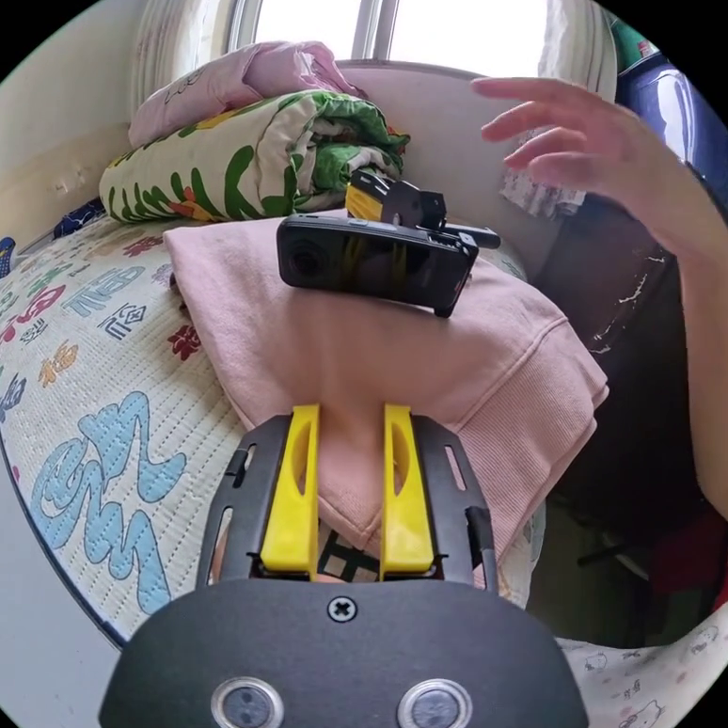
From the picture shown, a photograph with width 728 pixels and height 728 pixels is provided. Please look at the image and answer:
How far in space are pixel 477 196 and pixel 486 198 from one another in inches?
1.30

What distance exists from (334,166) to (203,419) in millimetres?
583

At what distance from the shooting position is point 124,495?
0.13 m

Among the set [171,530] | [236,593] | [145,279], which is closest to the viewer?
[236,593]

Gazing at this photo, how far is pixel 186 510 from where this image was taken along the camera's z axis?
0.14m

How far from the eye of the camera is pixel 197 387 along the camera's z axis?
0.21 metres

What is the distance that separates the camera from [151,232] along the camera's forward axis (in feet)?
1.76

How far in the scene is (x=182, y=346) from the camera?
0.24 metres

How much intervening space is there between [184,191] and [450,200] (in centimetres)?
80.6

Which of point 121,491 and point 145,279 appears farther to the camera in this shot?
point 145,279

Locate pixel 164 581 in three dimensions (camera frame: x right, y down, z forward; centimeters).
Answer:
(-12.8, 13.4, 9.9)

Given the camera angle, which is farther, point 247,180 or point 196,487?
point 247,180

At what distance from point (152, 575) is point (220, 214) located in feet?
2.21

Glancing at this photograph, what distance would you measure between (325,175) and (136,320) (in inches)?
18.94

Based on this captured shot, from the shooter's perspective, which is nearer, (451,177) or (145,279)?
(145,279)

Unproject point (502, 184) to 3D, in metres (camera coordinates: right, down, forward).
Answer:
(0.457, -0.605, 0.708)

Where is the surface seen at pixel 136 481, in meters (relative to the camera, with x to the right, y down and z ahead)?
(-0.172, 0.082, 0.139)

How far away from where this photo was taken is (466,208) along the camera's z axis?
2.669 ft

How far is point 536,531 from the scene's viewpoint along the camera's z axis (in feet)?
0.62

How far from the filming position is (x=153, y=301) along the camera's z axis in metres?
0.29

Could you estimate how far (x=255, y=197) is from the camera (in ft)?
1.46

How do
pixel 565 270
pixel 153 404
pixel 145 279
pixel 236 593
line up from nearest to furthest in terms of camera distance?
pixel 236 593 → pixel 153 404 → pixel 145 279 → pixel 565 270

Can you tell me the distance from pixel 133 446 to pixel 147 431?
0.059 feet
